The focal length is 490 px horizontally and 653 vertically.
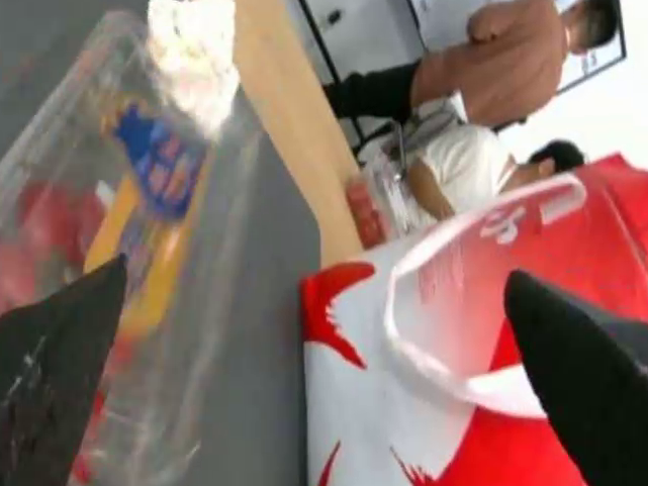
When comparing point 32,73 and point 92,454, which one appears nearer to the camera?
point 92,454

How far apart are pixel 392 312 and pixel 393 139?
2.096 m

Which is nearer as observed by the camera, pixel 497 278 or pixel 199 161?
pixel 497 278

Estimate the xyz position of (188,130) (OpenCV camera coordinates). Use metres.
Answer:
(-0.108, -0.067, 0.386)

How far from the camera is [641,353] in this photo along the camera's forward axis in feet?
0.298

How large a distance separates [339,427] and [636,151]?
3.264 m

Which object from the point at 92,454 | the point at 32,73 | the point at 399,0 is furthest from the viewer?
the point at 399,0

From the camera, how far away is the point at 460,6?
296.4 centimetres

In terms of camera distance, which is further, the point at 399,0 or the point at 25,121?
the point at 399,0

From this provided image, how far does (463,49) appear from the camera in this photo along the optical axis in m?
2.402

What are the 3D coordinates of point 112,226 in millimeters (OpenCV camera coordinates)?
(-123, -7, 276)

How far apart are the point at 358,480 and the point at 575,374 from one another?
0.263 meters

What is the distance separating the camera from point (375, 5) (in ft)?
10.045

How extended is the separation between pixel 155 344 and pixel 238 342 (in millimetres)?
90

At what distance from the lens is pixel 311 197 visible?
2.000ft

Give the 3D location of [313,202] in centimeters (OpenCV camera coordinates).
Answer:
(-1.4, -3.7, 61.1)

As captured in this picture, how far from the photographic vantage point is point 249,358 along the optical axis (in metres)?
0.368

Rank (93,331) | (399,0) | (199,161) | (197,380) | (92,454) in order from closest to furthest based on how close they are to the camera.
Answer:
(93,331) < (92,454) < (197,380) < (199,161) < (399,0)

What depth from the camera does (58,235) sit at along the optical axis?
0.784 ft

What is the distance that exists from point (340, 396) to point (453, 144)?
6.123ft

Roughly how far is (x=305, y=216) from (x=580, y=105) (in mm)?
2847

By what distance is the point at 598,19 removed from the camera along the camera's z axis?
2339 mm

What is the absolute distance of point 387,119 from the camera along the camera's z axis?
2.689m
